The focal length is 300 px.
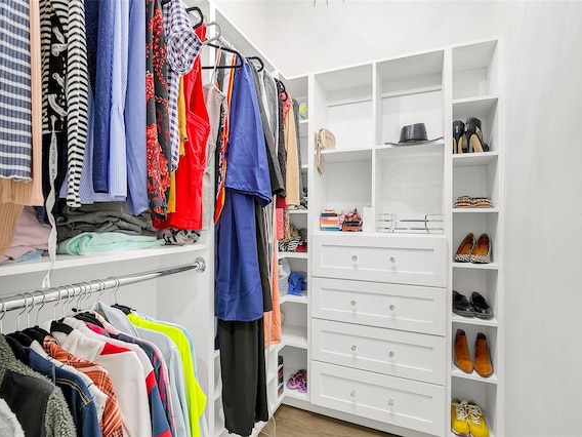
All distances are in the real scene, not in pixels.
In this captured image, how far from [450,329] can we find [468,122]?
3.94 ft

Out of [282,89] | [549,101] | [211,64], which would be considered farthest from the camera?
[282,89]

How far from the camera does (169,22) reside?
89 centimetres

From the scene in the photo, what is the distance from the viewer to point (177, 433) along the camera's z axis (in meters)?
0.80

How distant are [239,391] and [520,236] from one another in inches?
53.0

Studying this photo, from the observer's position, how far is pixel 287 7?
2455mm

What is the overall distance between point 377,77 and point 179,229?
5.00 ft

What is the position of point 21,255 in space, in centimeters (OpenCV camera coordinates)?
(-59, 8, 67)

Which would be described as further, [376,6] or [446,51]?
[376,6]

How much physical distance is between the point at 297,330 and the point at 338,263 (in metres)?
0.73

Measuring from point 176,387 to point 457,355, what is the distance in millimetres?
1608

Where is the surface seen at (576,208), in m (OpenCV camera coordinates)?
(0.73, -0.02, 0.77)

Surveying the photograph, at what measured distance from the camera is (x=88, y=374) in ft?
2.10

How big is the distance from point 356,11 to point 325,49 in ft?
1.06

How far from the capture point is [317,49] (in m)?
2.35

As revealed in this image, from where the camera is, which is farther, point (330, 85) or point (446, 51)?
point (330, 85)

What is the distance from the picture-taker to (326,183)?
7.30ft

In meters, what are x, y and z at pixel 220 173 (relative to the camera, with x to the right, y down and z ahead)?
(-0.27, -0.17, 1.17)

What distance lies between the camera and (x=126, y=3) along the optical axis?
0.74 meters

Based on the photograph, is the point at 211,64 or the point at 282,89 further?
the point at 282,89

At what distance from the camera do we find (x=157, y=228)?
106cm

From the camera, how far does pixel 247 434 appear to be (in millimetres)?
1248

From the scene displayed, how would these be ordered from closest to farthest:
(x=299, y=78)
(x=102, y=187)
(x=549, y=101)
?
(x=102, y=187)
(x=549, y=101)
(x=299, y=78)
